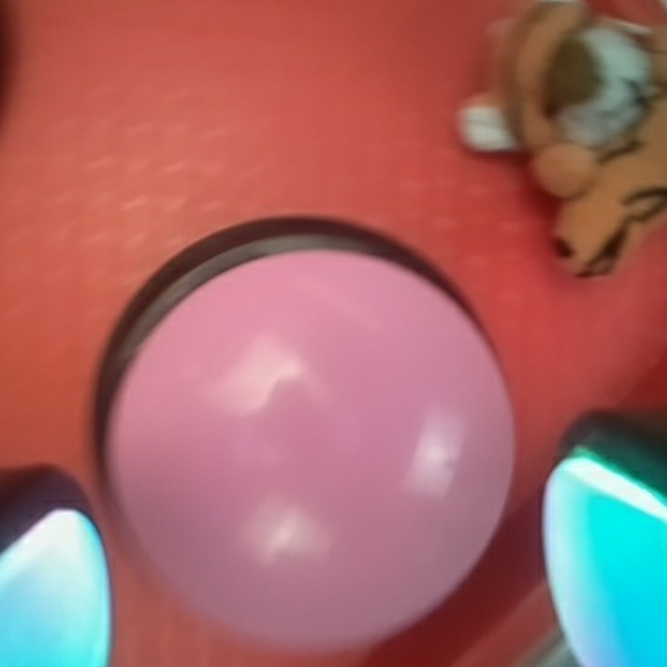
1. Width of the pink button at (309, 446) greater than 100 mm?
No.
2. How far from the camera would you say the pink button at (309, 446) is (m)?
0.102 m.
